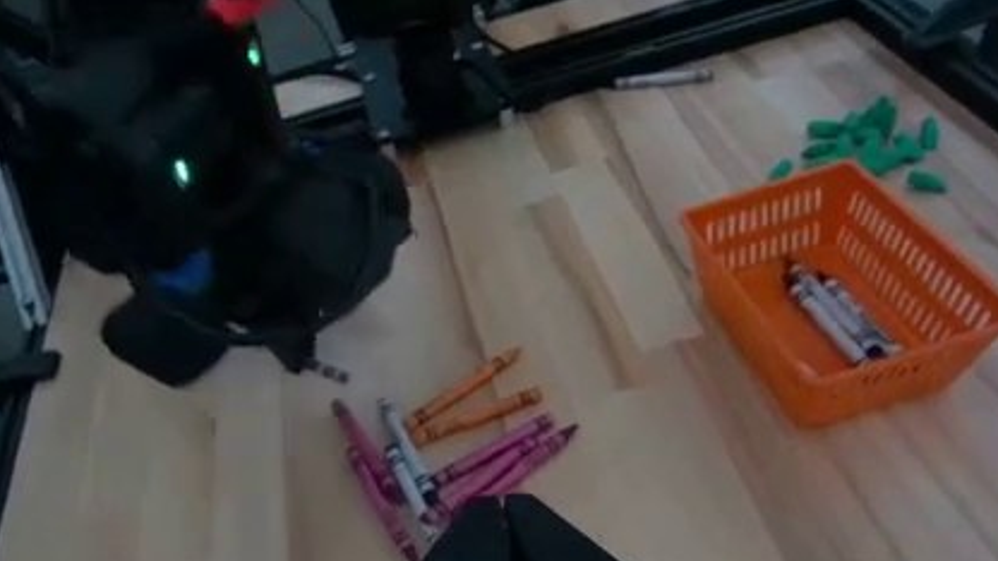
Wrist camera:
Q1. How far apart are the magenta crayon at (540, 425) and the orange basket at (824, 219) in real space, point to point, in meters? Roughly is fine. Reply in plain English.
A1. The direct distance between the magenta crayon at (540, 425) and the orange basket at (824, 219) works out to 0.23 m.

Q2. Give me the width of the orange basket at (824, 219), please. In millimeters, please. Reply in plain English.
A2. The orange basket at (824, 219) has a width of 118 mm.

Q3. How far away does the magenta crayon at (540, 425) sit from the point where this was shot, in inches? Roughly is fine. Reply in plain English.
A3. The range from the camera to the magenta crayon at (540, 425) is 18 in.

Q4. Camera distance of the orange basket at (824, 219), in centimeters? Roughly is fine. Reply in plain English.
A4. Measured from the camera, the orange basket at (824, 219) is 49 cm away.

